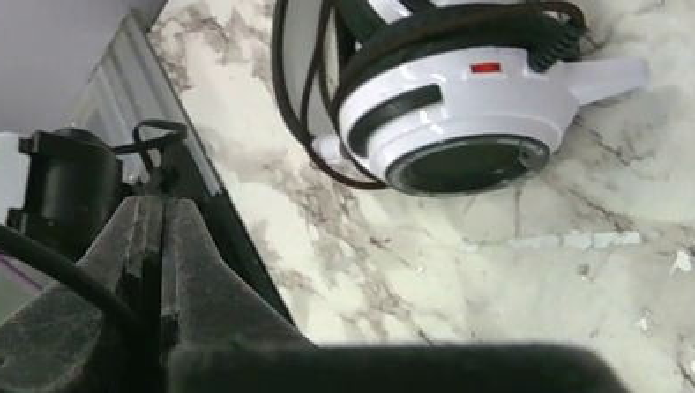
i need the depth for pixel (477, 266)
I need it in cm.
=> 38.4 centimeters.
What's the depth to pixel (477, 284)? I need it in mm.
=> 382 millimeters.
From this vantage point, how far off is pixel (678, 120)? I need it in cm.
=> 33.2 centimeters.
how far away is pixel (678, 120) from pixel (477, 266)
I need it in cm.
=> 10.8 centimeters.
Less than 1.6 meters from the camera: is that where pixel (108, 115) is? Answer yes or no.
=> Yes.
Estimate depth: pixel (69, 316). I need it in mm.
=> 85 millimeters.
